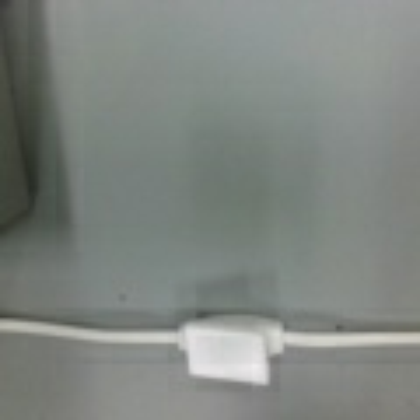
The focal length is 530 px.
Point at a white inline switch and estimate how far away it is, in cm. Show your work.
Position in the image: (236, 348)
Endpoints: (187, 350), (281, 350)
Size in the image = 281 - 187 = 94 px
True size ~ 5.1 cm
Distance = focal length * true size / size in the image = 530 * 5.1 / 94 = 28.8 cm
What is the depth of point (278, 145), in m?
0.271
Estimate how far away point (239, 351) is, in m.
0.281
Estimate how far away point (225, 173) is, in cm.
27.7
